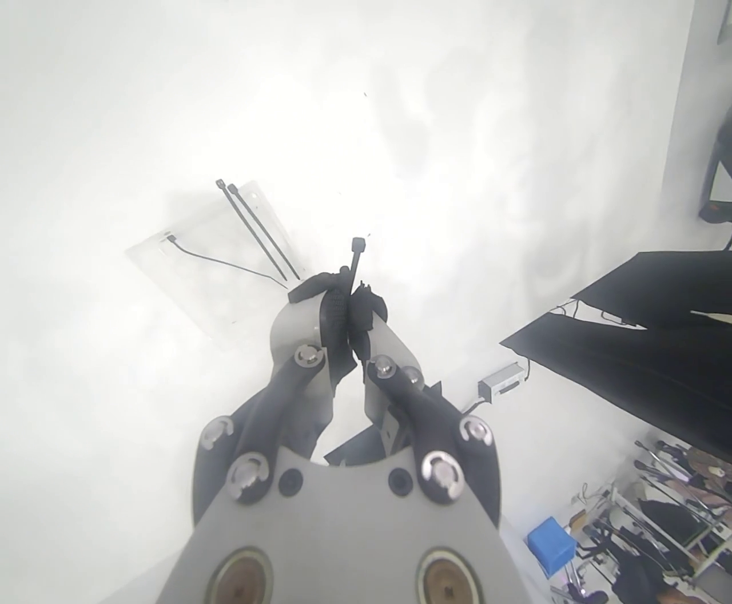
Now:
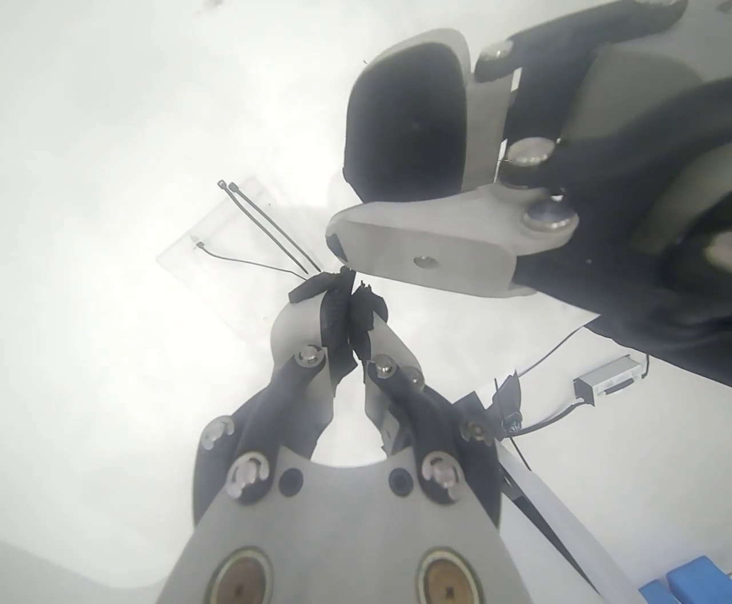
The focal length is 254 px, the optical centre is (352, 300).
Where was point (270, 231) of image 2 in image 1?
[254, 232]
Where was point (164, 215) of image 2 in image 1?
[130, 197]
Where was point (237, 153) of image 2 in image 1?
[229, 147]
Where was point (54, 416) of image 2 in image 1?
out of view
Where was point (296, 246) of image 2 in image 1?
[279, 251]
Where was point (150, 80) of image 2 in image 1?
[136, 45]
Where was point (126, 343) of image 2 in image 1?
[52, 341]
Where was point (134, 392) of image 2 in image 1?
[54, 400]
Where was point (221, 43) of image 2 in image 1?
[228, 32]
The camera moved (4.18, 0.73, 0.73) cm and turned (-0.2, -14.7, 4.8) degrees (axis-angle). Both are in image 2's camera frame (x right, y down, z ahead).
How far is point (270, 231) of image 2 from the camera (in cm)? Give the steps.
Same point in image 1: (254, 232)
Lens distortion: small
Corrected for the turn = (254, 232) rotated by (0.2, 14.7, -4.8) degrees = (318, 241)
Disparity in x = 318 - 270 = 48 px
Pixels from centre = 318 - 352 = -34 px
Depth = (focal length · move right - pixels from centre · move ahead) / disparity = (254 · 4.18 - (-34) · 0.73) / 48 = (1061.72 - (-24.82)) / 48 = 1086.54 / 48 = 22.6 cm
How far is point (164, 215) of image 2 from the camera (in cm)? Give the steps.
Same point in image 1: (130, 197)
Lens distortion: small
Corrected for the turn = (130, 197) rotated by (0.2, 14.7, -4.8) degrees = (219, 226)
Disparity in x = 219 - 164 = 55 px
Pixels from centre = 219 - 352 = -133 px
Depth = (focal length · move right - pixels from centre · move ahead) / disparity = (254 · 4.18 - (-133) · 0.73) / 55 = (1061.72 - (-97.09)) / 55 = 1158.81 / 55 = 21.1 cm
